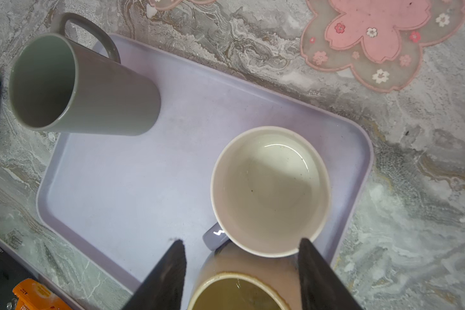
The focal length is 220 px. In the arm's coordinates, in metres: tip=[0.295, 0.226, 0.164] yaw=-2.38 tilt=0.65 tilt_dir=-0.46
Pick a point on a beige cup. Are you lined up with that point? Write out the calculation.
Beige cup: pixel (271, 180)
Where the gripper would land if lowered straight down: (271, 198)
Gap right in the image ~ 0.000 m
Gap up in the image ~ 0.017 m
Image right, in the arm's axes = (cos(yaw), sin(yaw)) = (cos(-2.38), sin(-2.38)) = (-0.724, -0.690)
Image up, in the arm's axes = (-sin(yaw), cos(yaw)) = (0.690, -0.724)
Move = gap right * image right + gap up * image up = 0.000 * (-0.724, -0.690) + 0.017 * (0.690, -0.724) = (0.012, -0.012) m
Target = tip + move = (0.295, 0.226) + (0.012, -0.012) = (0.307, 0.214) m
Distance to move = sqrt(0.012**2 + (-0.012)**2) = 0.017 m
Lined up (within 0.02 m)? 0.017 < 0.02, so yes
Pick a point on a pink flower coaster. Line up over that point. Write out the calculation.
Pink flower coaster: pixel (386, 10)
Where the gripper would land if lowered straight down: (271, 198)
Gap right in the image ~ 0.124 m
Gap up in the image ~ 0.180 m
Image right, in the arm's axes = (cos(yaw), sin(yaw)) = (cos(-2.38), sin(-2.38)) = (-0.724, -0.690)
Image up, in the arm's axes = (-sin(yaw), cos(yaw)) = (0.690, -0.724)
Move = gap right * image right + gap up * image up = 0.124 * (-0.724, -0.690) + 0.180 * (0.690, -0.724) = (0.034, -0.216) m
Target = tip + move = (0.295, 0.226) + (0.034, -0.216) = (0.329, 0.010) m
Distance to move = sqrt(0.034**2 + (-0.216)**2) = 0.219 m
Lined up before the move (within 0.02 m)? 0.219 >= 0.02, so no
